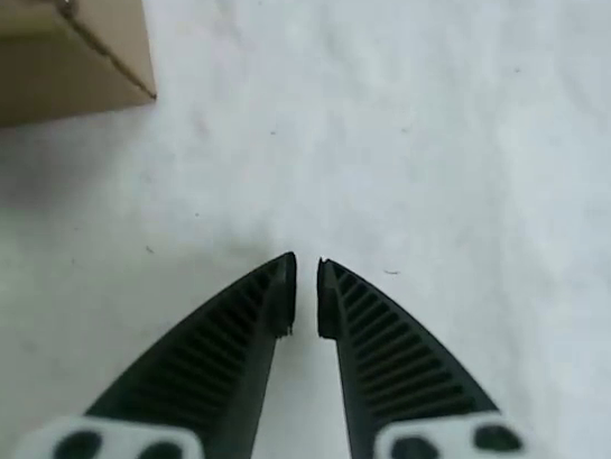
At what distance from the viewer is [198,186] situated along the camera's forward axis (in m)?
0.145

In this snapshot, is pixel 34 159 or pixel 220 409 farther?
pixel 34 159

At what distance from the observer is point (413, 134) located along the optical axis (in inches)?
5.67

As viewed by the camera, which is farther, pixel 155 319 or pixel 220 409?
pixel 155 319

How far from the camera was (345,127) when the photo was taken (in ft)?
0.476

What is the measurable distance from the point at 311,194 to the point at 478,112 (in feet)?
0.176

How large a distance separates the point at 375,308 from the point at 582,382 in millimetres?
71

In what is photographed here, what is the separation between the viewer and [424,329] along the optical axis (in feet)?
0.352

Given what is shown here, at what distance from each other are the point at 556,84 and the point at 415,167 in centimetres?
4.8

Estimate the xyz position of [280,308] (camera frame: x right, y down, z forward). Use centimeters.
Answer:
(-0.6, 1.8, 11.9)

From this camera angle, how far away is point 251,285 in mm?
120

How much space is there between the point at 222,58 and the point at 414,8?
58 mm

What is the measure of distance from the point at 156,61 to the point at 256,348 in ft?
0.296

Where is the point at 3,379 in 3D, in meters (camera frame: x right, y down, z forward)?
(-0.084, 0.042, 0.146)

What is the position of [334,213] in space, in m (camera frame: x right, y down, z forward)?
(0.008, -0.004, 0.143)

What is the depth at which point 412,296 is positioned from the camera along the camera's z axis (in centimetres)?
14.1

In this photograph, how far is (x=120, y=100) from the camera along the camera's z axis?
14.1cm

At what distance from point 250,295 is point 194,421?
0.036 metres

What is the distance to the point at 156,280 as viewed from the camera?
14.7 centimetres

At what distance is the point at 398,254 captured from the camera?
0.142 metres

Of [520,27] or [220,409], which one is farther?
[520,27]
